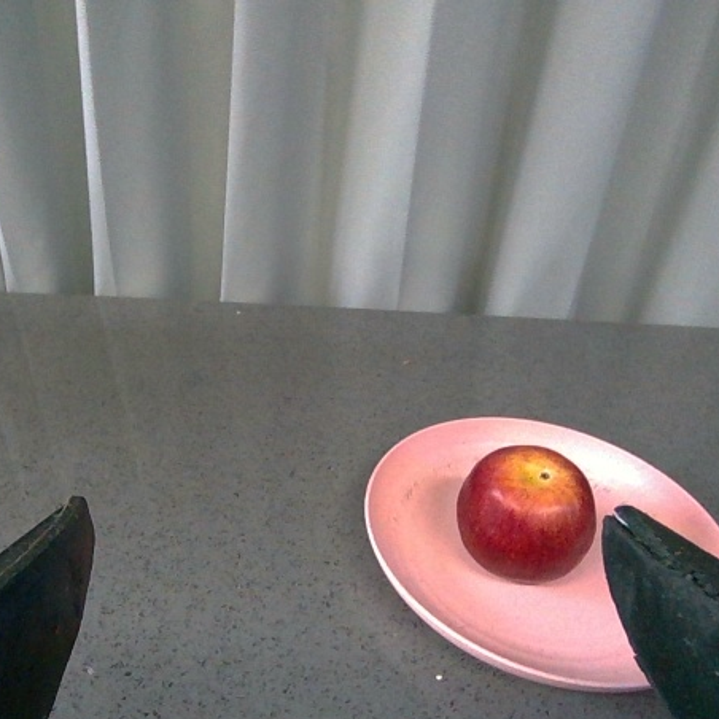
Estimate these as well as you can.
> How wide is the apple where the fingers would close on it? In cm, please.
7.8cm.
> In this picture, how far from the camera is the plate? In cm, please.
35.0cm.
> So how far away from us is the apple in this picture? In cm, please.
35.8cm.
